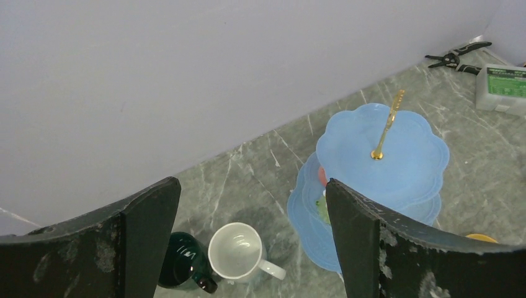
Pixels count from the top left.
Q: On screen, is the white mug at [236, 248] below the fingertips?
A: Yes.
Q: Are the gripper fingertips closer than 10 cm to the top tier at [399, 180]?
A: No.
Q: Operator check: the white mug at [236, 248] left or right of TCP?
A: Left.
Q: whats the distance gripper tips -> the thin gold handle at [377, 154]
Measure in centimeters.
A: Approx. 25 cm.
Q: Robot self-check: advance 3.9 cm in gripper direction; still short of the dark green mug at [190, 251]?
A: Yes.
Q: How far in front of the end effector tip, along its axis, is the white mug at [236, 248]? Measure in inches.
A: Approx. 4 in.
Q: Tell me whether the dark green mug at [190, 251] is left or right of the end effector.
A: Left.
